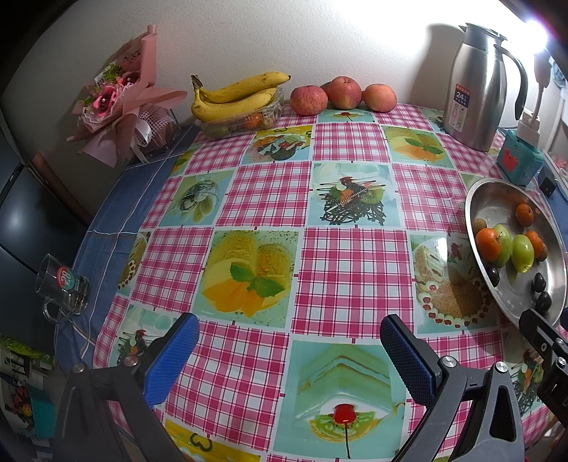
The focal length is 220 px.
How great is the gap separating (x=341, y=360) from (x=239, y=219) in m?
0.214

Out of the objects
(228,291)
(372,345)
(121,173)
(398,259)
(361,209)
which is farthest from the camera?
(121,173)

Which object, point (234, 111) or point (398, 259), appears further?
point (234, 111)

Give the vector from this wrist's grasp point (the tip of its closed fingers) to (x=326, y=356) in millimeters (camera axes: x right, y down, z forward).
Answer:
(36, 65, 56)

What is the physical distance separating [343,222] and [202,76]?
51.8cm

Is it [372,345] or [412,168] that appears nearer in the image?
[372,345]

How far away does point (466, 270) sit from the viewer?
19.3 cm

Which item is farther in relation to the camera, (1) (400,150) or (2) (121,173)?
(2) (121,173)

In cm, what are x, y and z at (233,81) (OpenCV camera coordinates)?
(-13.6, -41.7, 40.9)

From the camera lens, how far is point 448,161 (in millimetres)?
273

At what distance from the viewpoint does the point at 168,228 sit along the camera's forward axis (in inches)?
12.22

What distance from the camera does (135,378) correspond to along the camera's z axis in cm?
5.4

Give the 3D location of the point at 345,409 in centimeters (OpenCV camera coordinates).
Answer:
(5.2, 14.3, 15.3)

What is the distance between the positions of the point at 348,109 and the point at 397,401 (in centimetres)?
51.7

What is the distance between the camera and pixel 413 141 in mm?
306

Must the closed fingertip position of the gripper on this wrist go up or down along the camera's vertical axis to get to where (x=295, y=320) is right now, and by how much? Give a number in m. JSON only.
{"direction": "down", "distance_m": 0.035}

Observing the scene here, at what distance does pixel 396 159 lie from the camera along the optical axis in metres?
0.293

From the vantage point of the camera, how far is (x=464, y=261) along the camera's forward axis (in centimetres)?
19.9

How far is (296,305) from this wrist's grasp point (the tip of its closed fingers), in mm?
91

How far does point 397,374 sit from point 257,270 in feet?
0.608

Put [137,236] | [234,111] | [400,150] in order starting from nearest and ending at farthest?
[400,150] → [137,236] → [234,111]

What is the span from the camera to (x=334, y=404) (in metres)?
0.159

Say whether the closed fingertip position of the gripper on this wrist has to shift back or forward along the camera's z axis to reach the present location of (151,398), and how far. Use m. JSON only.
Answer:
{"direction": "back", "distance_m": 0.077}

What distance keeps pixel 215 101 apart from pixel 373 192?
1.254ft

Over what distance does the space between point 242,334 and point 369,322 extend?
129mm

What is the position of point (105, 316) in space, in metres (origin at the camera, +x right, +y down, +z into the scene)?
(-0.296, 0.107, 0.251)

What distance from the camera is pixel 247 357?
197 millimetres
